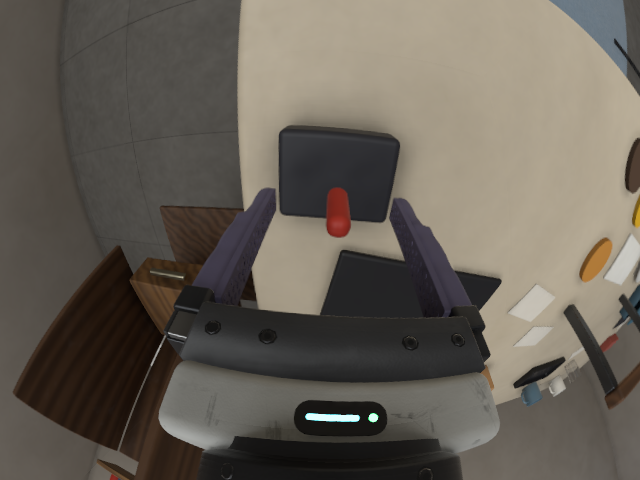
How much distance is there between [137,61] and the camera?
0.634 meters

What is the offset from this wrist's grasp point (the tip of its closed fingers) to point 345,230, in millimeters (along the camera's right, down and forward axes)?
(4, 21, -36)

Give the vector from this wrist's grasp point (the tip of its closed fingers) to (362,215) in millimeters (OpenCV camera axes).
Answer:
(28, 4, 47)

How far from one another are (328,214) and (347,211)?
1.1 centimetres

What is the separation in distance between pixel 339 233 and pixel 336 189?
0.140ft

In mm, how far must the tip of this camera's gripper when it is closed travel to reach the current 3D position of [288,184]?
54

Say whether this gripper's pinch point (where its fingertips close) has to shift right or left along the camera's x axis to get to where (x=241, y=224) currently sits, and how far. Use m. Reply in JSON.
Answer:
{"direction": "left", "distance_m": 0.050}

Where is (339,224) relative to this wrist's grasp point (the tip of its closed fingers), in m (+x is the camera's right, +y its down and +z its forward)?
(0.001, 0.018, -0.038)

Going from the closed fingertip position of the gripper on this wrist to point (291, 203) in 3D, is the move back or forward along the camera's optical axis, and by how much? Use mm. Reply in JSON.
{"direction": "forward", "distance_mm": 44}

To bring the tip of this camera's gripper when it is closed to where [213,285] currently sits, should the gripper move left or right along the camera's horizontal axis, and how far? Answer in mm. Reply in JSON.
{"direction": "left", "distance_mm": 49}

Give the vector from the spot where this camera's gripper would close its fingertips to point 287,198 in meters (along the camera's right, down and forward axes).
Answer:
(-0.038, -0.010, 0.042)

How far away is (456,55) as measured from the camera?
0.494 ft

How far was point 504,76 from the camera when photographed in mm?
151

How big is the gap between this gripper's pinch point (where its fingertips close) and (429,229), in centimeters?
6.8

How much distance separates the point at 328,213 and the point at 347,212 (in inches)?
0.43

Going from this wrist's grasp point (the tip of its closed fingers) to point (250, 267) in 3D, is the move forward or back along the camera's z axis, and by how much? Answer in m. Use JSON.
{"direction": "back", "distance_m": 0.053}

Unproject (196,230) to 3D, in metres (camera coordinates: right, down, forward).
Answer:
(-0.348, -0.027, 0.620)

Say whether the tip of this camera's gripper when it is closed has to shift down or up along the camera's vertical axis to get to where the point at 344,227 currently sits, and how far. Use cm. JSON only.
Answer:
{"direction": "down", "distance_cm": 1.9}

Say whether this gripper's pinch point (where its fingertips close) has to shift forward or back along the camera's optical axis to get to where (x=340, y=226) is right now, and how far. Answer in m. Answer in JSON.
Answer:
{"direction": "back", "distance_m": 0.037}

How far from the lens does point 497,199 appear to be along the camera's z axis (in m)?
0.228
